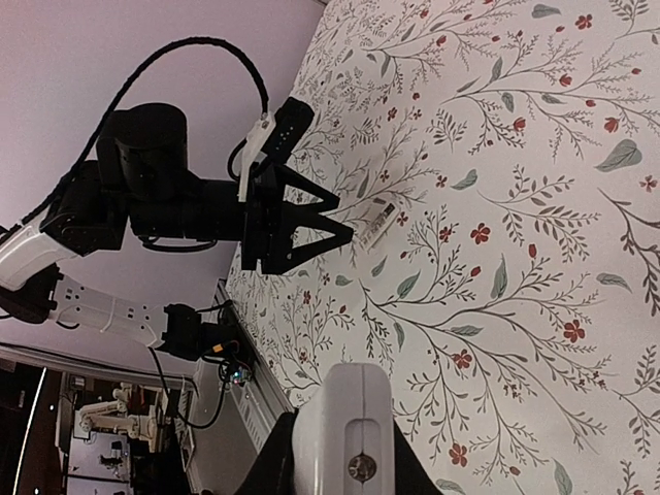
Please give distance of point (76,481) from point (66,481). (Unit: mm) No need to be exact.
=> 125
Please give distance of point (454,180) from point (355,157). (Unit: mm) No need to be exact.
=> 169
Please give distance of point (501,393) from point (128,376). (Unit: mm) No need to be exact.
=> 853
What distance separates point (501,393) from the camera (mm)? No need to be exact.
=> 207
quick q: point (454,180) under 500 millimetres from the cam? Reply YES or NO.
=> YES
